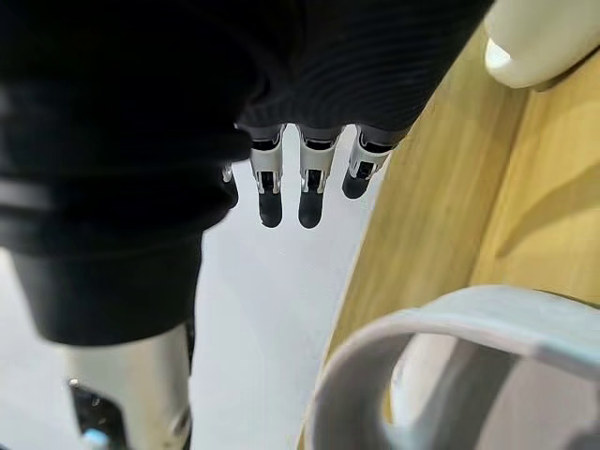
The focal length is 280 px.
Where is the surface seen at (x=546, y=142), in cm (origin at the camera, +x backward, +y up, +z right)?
(-13.1, 4.4, 12.0)

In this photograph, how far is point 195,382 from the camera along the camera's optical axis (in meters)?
0.30

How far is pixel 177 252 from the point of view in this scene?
0.05 m

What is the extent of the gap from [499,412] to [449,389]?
40 mm

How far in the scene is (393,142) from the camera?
94 mm

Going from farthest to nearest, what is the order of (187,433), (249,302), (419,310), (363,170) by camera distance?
(249,302) > (363,170) > (419,310) > (187,433)

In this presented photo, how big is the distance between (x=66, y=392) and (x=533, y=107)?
47.9cm

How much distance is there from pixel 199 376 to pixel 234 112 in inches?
12.35

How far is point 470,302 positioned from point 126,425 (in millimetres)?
83

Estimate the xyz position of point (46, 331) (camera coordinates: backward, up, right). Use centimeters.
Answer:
(-4.8, -1.6, -4.2)

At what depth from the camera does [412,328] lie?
0.310 feet

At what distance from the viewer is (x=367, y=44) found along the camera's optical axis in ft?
0.15

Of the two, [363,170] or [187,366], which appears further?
[363,170]

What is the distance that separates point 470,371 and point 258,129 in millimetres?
145

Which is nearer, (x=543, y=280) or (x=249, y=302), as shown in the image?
(x=543, y=280)

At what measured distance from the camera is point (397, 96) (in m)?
0.06

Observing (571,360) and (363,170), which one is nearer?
(571,360)

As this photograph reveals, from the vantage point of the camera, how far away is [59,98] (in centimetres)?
3.6

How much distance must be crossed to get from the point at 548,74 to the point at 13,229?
19.7 cm

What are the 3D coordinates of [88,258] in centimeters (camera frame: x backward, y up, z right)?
(-4.3, -0.3, -3.1)

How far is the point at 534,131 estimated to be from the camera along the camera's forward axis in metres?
0.14

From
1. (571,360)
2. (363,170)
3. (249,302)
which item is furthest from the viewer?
(249,302)

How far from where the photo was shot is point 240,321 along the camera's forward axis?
0.29 m
